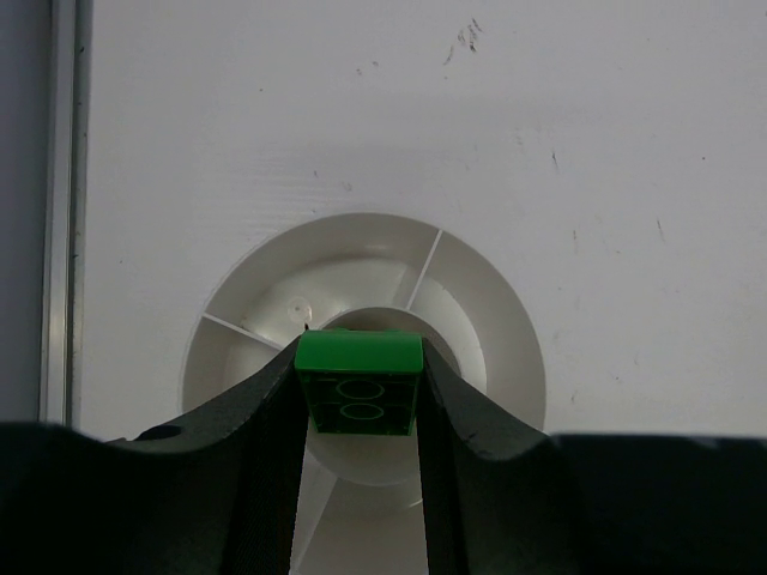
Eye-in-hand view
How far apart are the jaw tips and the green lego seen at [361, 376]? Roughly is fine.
3 cm
